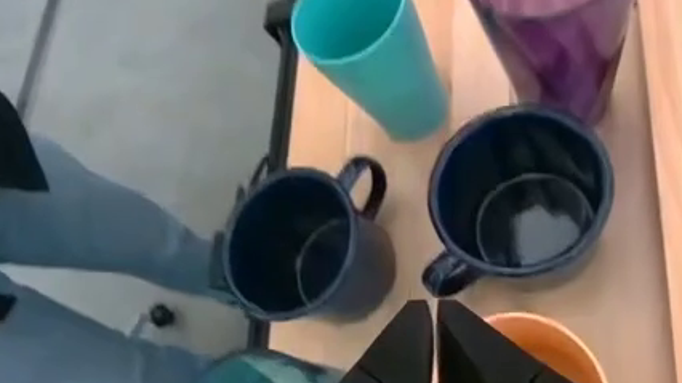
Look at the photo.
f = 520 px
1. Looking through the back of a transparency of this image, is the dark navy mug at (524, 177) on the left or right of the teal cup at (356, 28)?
left
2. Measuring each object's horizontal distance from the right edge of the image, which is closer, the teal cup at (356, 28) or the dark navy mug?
the dark navy mug
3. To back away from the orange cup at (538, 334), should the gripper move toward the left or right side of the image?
left
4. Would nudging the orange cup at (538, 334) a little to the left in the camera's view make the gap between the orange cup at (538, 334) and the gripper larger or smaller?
smaller
